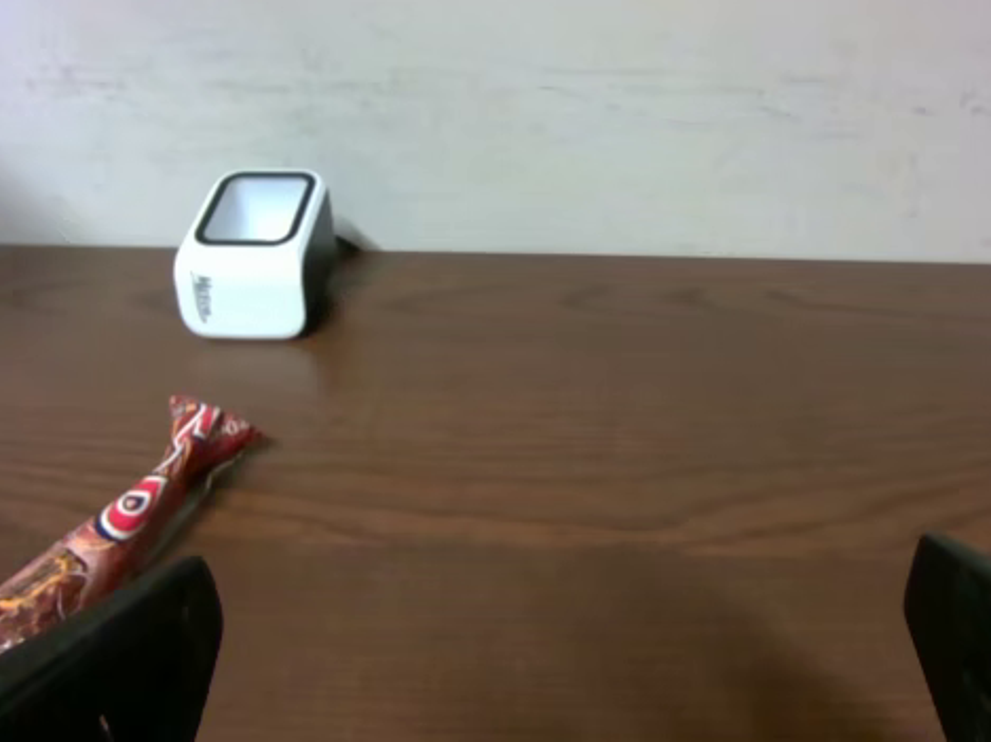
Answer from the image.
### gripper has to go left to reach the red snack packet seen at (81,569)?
yes

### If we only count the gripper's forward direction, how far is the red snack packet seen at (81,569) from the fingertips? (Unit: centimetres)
Around 13.4 cm forward.

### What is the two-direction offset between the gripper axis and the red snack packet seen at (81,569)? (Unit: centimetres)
The gripper should go 18.3 cm left and 11.4 cm down.

